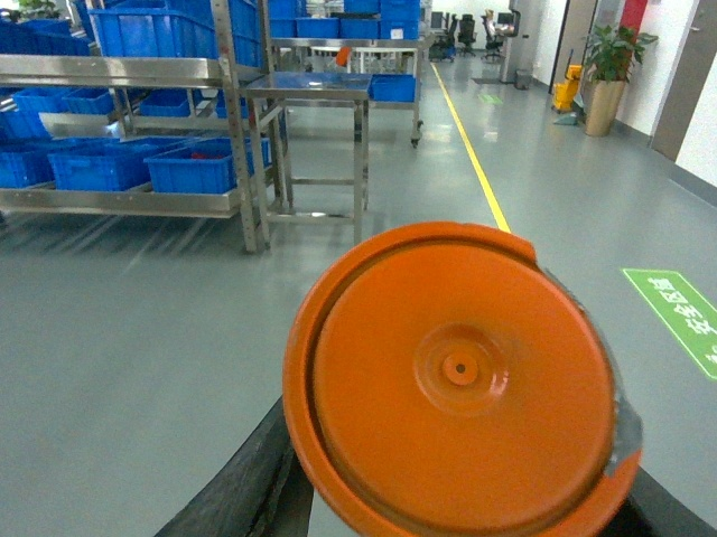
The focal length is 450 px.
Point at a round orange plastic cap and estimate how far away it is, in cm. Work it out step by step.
Location: (449, 388)
Edges: (285, 379), (612, 379)
Apparent size = 612 - 285 = 327 px
Real size ~ 4.8 cm
Depth = focal length * real size / apparent size = 450 * 4.8 / 327 = 6.6 cm
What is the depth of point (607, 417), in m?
0.065
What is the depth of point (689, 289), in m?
2.058
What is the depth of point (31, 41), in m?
2.080
